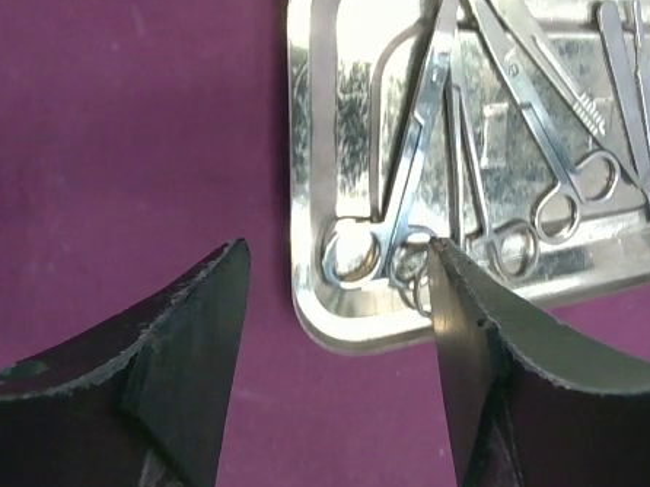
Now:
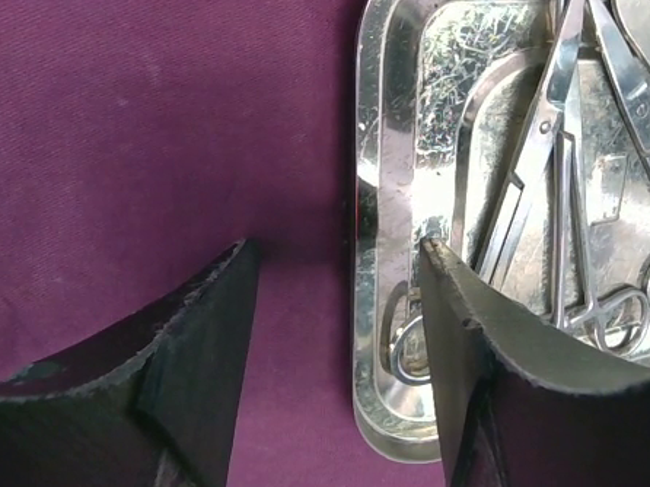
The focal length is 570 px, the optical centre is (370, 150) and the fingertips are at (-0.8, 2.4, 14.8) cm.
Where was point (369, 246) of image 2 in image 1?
[303, 166]
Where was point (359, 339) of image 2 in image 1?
[296, 248]
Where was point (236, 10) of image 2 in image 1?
out of view
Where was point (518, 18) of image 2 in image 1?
out of view
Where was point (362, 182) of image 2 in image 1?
[295, 114]
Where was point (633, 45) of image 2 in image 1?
[503, 22]
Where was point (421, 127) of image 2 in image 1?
[341, 76]
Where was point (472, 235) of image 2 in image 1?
[385, 165]
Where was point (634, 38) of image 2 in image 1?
[504, 16]
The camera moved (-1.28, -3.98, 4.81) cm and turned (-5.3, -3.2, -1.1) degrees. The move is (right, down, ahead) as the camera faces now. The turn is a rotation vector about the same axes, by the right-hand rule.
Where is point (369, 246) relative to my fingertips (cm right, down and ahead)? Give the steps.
In image 1: (303, 166)
Lens distortion: small
Without the rotation = (303, 166) rotated by (5.3, 3.2, 1.1) degrees = (335, 112)
Parallax in y = 112 − 246 = -134 px
Pixels from centre = 112 − 150 = -38 px
Depth = (focal length × move down − pixels from centre × move ahead) ÷ parallax = (570 × (-3.98) − (-38) × 4.81) ÷ (-134) = (-2268.6 − (-182.78)) ÷ (-134) = -2085.82 ÷ (-134) = 15.6 cm
Right of the camera = (x − centre x) × depth ÷ focal length = (369 − 370) × 15.6 ÷ 570 = 0.0 cm
Down from the camera = (y − centre y) × depth ÷ focal length = (246 − 150) × 15.6 ÷ 570 = 2.6 cm
Offset = (right, down, depth) − fingertips = (0.0, 2.6, 15.6) − (-0.8, 2.4, 14.8) = (0.8, 0.2, 0.8) cm
If I closed now, would that point be between the fingertips? yes
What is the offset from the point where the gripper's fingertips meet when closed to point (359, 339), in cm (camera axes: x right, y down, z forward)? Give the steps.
In image 1: (296, 248)
Lens distortion: small
Without the rotation = (296, 248) rotated by (5.3, 3.2, 1.1) degrees = (328, 193)
Parallax in y = 193 − 339 = -146 px
Pixels from centre = 193 − 150 = 43 px
Depth = (focal length × move down − pixels from centre × move ahead) ÷ parallax = (570 × (-3.98) − 43 × 4.81) ÷ (-146) = (-2268.6 − 206.83) ÷ (-146) = -2475.43 ÷ (-146) = 17.0 cm
Right of the camera = (x − centre x) × depth ÷ focal length = (359 − 370) × 17.0 ÷ 570 = -0.3 cm
Down from the camera = (y − centre y) × depth ÷ focal length = (339 − 150) × 17.0 ÷ 570 = 5.6 cm
Offset = (right, down, depth) − fingertips = (-0.3, 5.6, 17.0) − (-0.8, 2.4, 14.8) = (0.5, 3.2, 2.2) cm
If I closed now, would that point be between the fingertips? no
